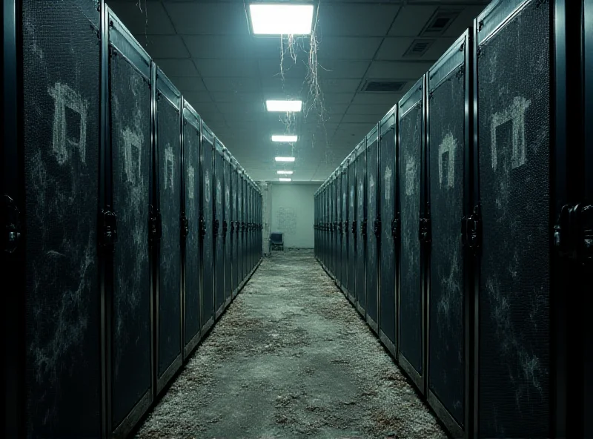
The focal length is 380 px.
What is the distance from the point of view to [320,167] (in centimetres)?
1289

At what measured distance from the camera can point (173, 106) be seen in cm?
256

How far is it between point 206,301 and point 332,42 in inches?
118

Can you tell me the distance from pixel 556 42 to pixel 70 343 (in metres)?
1.83

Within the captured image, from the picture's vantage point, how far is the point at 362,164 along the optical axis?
4.27m

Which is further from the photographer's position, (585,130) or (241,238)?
(241,238)

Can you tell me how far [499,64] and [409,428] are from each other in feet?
5.70

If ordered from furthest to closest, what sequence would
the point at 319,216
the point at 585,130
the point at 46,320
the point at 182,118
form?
the point at 319,216 → the point at 182,118 → the point at 46,320 → the point at 585,130

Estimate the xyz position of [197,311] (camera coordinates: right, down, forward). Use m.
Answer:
(-0.85, 0.79, 3.25)

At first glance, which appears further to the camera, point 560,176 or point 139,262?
point 139,262

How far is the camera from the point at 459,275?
176cm

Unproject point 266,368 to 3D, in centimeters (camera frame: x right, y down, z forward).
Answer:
(-22, 108, 273)

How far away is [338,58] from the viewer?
450 centimetres

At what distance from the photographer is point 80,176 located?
54.7 inches

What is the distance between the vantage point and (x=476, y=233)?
1579mm

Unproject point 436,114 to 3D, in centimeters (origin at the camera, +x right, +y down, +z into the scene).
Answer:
(77, -58, 208)

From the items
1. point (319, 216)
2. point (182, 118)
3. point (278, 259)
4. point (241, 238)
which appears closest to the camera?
point (182, 118)

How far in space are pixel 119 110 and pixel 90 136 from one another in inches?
12.0

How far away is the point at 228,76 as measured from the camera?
5.06 meters

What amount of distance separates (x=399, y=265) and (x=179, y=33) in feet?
10.4

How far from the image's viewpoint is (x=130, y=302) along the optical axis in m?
1.84

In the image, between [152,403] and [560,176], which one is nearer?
[560,176]

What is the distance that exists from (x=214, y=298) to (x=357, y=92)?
3.66m
